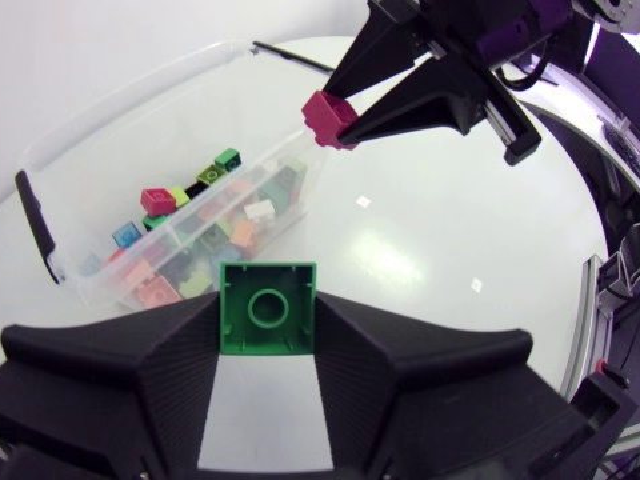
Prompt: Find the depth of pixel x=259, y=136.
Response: ~37.3 cm.

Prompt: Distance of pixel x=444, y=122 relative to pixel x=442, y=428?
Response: ~16.9 cm.

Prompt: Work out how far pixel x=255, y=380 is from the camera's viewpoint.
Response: ~27.1 cm.

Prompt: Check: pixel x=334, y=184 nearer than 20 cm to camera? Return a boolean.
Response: False

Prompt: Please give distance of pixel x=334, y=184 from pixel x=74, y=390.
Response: ~40.7 cm.

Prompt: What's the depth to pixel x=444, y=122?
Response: ~16.3 cm.

